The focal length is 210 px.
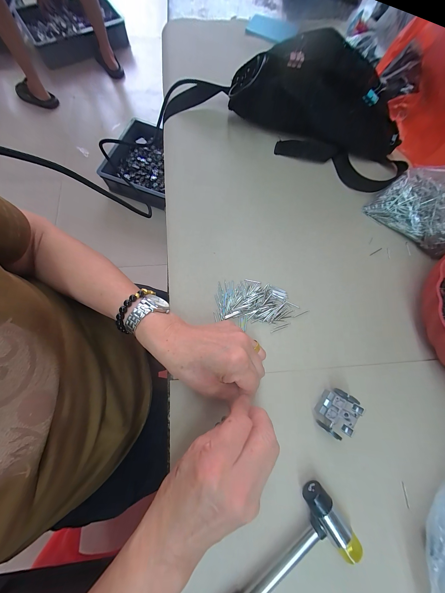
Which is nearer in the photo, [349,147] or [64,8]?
[349,147]

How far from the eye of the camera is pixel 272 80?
298 mm

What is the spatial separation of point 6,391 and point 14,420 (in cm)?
2.4

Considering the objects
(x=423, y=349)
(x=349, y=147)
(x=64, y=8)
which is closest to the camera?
(x=423, y=349)

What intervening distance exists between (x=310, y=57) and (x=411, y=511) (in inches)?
22.78

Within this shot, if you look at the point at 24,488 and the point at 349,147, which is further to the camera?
the point at 349,147

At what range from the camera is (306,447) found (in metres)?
0.239

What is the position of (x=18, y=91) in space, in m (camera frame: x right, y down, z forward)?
(-1.142, -1.150, 1.157)

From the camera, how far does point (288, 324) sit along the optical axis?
275mm

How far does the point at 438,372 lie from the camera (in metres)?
0.266

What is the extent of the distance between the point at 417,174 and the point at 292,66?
0.786 feet

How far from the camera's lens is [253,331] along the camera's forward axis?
271mm

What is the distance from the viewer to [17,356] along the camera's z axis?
0.538 ft

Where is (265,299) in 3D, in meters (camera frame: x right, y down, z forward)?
(0.058, 0.004, 0.278)

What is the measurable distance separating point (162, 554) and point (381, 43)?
78.7 cm

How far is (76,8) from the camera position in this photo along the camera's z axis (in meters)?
1.088

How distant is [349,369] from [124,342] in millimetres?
307

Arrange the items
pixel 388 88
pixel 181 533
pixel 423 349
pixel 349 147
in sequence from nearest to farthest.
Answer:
pixel 181 533, pixel 423 349, pixel 349 147, pixel 388 88

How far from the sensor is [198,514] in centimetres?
14.8

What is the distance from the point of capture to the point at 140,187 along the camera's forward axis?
102.2 centimetres

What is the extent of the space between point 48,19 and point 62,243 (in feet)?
6.194

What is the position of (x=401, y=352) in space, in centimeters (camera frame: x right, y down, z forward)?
(23.4, 7.4, 27.0)

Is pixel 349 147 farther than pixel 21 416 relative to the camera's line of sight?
Yes
